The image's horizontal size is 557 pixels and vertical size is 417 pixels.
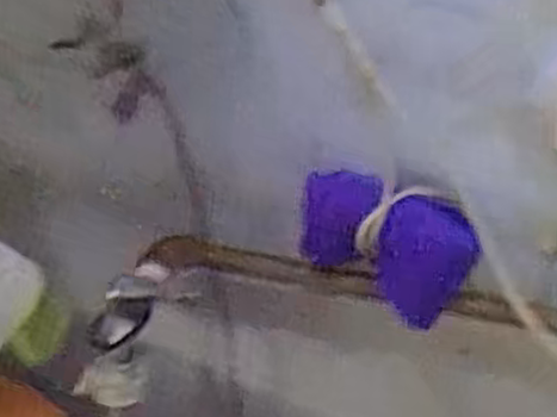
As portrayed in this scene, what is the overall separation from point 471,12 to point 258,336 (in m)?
0.448

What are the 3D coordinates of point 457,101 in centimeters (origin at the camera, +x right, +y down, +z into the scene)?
(12.6, -7.6, 63.4)

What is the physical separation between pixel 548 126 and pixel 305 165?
182 millimetres

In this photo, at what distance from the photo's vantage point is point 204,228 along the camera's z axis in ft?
2.498

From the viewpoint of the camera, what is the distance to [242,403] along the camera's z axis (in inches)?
39.17

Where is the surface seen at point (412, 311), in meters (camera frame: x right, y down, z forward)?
(0.107, 0.083, 0.722)

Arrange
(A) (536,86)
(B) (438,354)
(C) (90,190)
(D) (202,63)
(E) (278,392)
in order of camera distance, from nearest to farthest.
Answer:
(A) (536,86) < (D) (202,63) < (C) (90,190) < (B) (438,354) < (E) (278,392)

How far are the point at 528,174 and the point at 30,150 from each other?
39.6 centimetres

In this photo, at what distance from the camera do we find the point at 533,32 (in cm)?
57.0

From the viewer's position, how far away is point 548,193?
65.7 centimetres

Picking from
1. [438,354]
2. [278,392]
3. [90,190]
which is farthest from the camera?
[278,392]

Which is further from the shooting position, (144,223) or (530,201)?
(144,223)

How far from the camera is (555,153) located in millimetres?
630

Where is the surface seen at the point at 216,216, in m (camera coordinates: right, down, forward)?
(-0.050, 0.007, 0.750)

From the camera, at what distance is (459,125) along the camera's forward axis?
2.121ft

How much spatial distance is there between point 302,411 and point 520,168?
0.451 meters

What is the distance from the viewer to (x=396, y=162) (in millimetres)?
682

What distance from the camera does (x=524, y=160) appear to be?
0.643m

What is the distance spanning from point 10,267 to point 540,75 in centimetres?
35.2

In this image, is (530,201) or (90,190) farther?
(90,190)

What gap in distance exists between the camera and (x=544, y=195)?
25.96 inches

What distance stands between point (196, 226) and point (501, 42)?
30.5 centimetres
